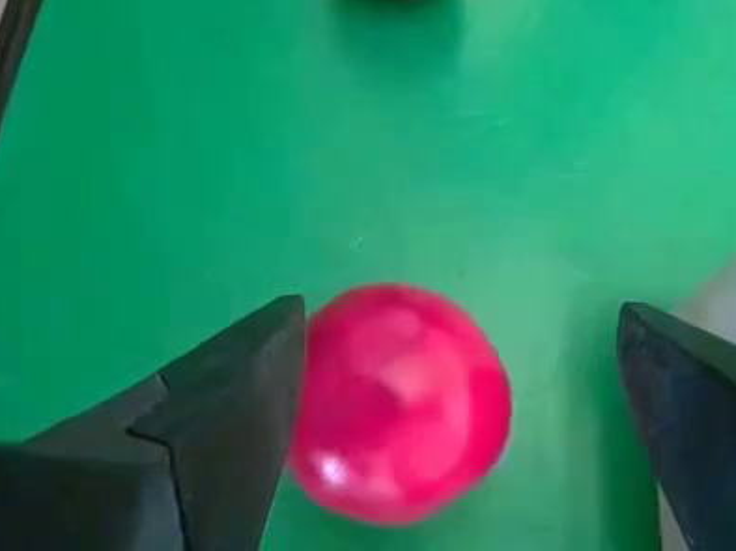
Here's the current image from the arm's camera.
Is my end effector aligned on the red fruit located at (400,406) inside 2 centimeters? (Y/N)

N

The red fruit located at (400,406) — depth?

15 centimeters

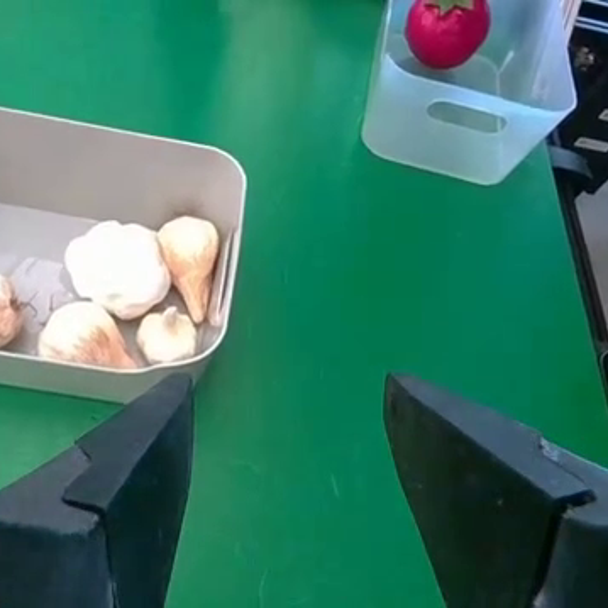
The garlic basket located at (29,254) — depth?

35 centimeters

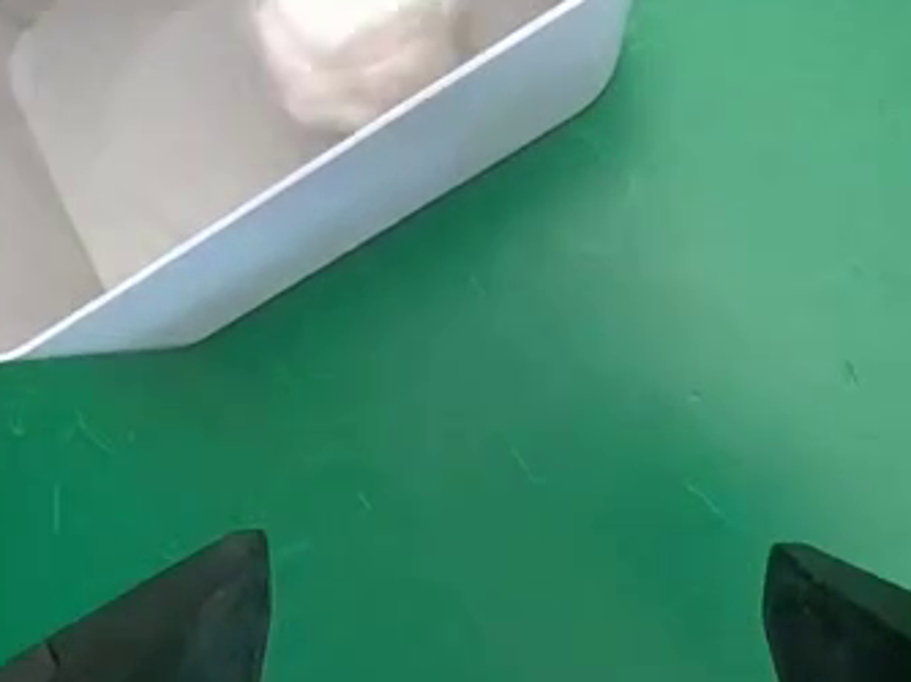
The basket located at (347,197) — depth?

22 centimeters

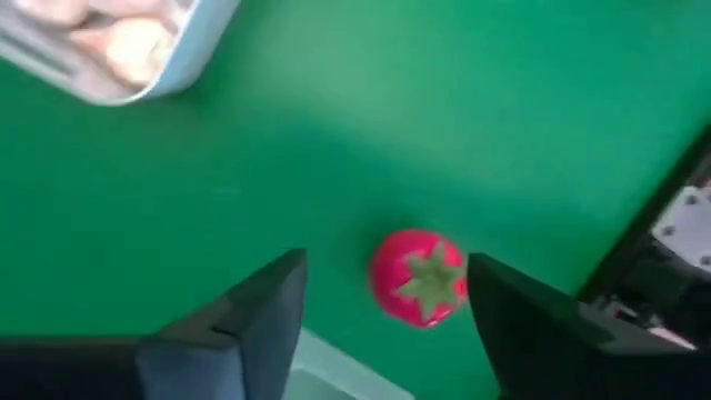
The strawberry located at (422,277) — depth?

23 centimeters

